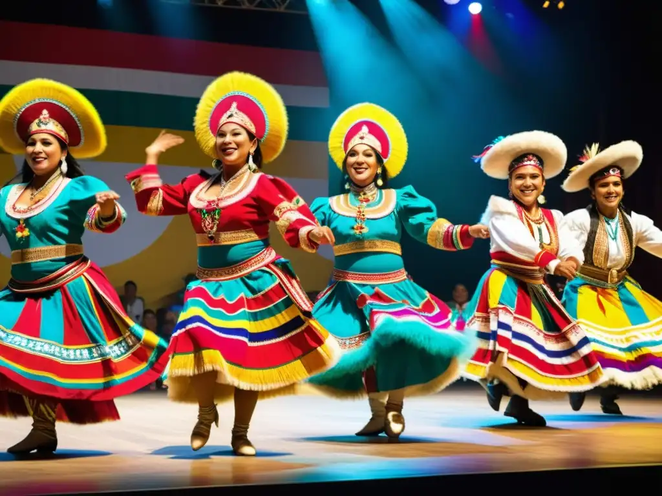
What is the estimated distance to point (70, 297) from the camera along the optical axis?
389 cm

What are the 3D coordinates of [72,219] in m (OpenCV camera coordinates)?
(-1.06, -0.12, 3.98)

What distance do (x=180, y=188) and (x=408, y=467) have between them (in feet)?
5.07

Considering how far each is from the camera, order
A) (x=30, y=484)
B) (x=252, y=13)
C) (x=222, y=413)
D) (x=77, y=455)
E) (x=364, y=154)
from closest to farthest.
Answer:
1. (x=30, y=484)
2. (x=77, y=455)
3. (x=364, y=154)
4. (x=222, y=413)
5. (x=252, y=13)

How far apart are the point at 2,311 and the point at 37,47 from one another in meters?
4.34

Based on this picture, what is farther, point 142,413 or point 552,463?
point 142,413

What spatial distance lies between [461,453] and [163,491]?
4.70 feet

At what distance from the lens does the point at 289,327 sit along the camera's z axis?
12.5ft

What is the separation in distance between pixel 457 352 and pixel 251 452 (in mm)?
1104

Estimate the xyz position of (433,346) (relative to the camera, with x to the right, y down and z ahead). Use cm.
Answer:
(45, 44, 429)

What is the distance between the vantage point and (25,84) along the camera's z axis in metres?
4.15

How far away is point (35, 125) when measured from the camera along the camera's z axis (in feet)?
13.4

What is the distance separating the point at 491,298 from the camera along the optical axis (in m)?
4.90

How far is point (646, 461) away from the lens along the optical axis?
3.43 meters

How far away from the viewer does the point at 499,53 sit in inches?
349

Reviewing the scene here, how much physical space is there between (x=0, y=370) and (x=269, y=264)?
3.58 ft

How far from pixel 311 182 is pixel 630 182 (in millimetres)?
2867

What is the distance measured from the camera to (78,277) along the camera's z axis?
3951 mm

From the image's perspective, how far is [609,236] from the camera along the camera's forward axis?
5.55m

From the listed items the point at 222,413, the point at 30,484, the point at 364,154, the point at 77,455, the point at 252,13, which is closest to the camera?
the point at 30,484

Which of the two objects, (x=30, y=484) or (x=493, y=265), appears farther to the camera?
(x=493, y=265)

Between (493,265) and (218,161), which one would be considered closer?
(218,161)

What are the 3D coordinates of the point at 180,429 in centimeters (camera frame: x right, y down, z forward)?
(-76, 91, 487)
